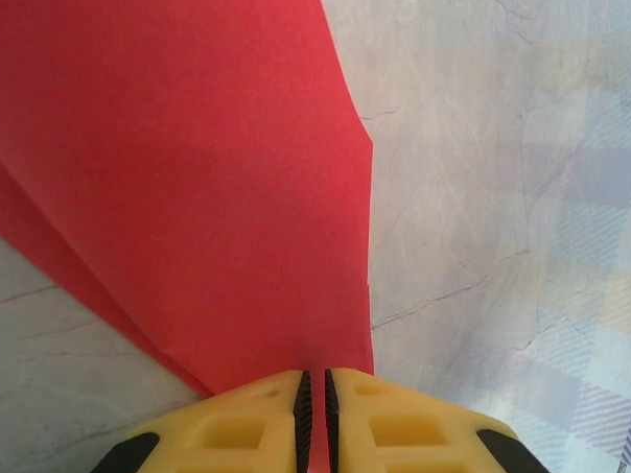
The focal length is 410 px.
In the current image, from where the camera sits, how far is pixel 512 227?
0.509ft

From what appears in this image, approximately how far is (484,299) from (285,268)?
10.0 centimetres

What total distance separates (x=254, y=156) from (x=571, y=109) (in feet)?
0.526

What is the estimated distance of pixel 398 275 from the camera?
11.2 centimetres

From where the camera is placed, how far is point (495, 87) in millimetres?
126

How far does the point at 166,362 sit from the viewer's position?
70 millimetres

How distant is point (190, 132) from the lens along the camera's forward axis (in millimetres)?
62

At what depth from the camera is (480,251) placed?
0.141m

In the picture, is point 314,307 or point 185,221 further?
point 314,307

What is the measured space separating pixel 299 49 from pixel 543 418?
0.854ft

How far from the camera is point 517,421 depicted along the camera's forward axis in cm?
20.9

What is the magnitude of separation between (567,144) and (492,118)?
7.2 cm

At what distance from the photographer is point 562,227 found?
19.4 cm

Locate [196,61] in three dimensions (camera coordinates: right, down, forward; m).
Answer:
(-0.018, -0.026, 0.061)

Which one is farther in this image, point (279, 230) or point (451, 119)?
point (451, 119)

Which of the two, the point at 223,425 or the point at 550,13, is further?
the point at 550,13

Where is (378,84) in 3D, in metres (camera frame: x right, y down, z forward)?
(0.014, -0.034, 0.091)
